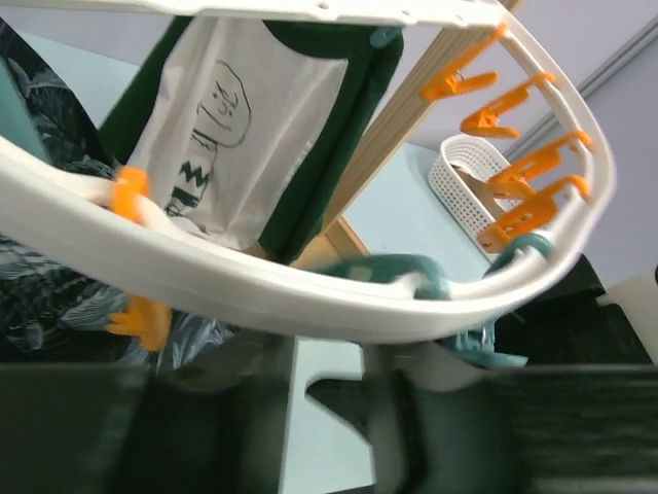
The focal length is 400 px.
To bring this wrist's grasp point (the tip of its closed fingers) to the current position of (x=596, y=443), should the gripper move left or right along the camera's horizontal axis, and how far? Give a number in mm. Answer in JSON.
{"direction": "right", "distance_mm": 22}

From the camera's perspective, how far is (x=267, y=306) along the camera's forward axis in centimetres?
7.3

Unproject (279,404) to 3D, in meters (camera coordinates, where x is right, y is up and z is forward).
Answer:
(-0.013, -0.035, 0.095)

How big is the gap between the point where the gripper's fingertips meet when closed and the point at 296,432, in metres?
0.398

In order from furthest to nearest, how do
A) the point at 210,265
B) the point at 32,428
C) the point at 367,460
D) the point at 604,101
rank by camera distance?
the point at 604,101 > the point at 367,460 > the point at 210,265 > the point at 32,428

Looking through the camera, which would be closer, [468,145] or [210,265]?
[210,265]

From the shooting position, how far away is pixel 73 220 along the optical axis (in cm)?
6.4

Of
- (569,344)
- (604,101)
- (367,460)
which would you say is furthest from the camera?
(604,101)

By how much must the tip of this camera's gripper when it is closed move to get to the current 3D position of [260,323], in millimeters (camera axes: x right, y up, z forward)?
(-12, 5, -74)

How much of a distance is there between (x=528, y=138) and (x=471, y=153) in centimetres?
18.4

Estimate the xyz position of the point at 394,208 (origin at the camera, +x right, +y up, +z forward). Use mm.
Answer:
(123, 102, 839)

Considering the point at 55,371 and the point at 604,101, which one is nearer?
the point at 55,371

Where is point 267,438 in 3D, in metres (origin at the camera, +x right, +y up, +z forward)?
(-0.013, -0.035, 0.079)

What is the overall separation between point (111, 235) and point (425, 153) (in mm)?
1023

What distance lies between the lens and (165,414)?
4.1cm

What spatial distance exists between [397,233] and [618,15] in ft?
2.128

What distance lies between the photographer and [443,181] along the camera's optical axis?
0.903 m

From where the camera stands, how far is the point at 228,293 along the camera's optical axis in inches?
2.77

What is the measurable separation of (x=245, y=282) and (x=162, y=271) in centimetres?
1.4

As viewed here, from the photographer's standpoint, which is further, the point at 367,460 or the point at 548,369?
the point at 367,460

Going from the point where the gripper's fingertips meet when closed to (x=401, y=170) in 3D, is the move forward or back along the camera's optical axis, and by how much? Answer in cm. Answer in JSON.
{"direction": "forward", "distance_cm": 77.7}

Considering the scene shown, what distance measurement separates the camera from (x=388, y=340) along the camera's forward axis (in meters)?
0.090

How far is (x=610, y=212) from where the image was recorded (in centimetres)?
92.4

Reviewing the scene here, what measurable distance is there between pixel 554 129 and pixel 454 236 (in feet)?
1.427

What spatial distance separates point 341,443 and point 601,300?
16.28 inches

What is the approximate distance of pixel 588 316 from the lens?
19.1 centimetres

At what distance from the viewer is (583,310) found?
193 millimetres
